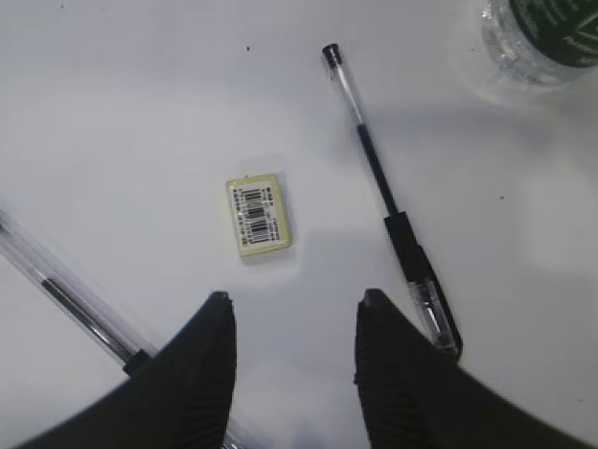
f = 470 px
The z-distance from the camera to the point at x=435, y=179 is 22cm.
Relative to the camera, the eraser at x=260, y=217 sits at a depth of 20cm.
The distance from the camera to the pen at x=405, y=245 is 21cm.
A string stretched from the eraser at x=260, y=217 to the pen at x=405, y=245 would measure 7cm.
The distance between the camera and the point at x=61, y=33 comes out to 21cm.
